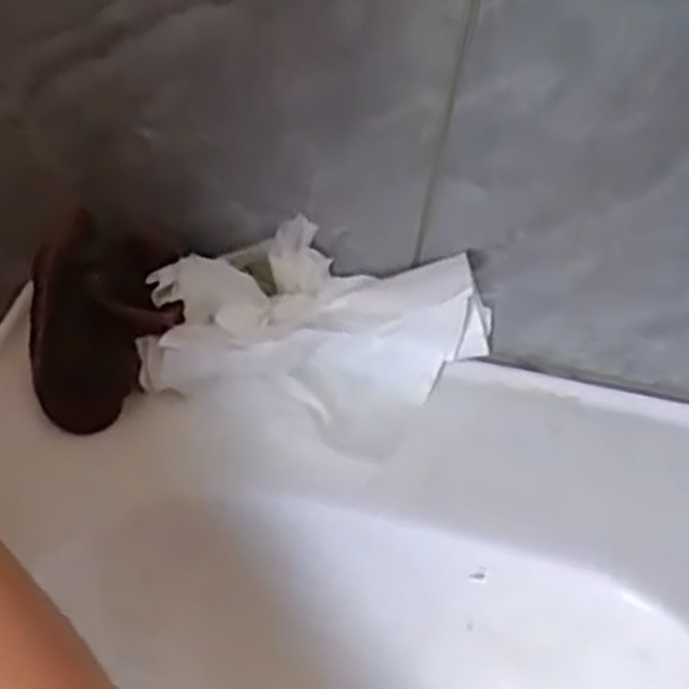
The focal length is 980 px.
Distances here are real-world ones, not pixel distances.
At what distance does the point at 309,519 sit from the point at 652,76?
0.25 meters

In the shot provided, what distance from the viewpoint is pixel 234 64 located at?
44.4cm

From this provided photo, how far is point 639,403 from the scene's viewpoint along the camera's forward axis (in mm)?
532

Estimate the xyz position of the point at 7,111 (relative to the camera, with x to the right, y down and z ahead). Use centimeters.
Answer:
(-17.0, -11.7, 48.0)

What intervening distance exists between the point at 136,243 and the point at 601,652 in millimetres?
292

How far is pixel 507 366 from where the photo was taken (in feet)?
1.75

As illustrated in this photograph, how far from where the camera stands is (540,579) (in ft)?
1.48

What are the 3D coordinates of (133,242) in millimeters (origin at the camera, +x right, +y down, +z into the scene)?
(-109, -52, 497)

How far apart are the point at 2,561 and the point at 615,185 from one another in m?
0.30

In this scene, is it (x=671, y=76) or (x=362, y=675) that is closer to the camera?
(x=671, y=76)

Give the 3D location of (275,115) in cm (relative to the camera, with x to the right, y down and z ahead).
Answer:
(-3.3, -10.8, 45.7)

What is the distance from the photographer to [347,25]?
1.380 feet

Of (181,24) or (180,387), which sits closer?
(181,24)

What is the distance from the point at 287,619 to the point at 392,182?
0.707 feet

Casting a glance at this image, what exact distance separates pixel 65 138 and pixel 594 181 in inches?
10.25

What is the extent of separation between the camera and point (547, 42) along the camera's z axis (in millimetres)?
413

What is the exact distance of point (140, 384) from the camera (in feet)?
1.57

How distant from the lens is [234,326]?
48.0 centimetres

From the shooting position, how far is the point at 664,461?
51.3 centimetres

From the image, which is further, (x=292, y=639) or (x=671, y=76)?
(x=292, y=639)

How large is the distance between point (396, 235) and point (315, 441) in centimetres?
11.0
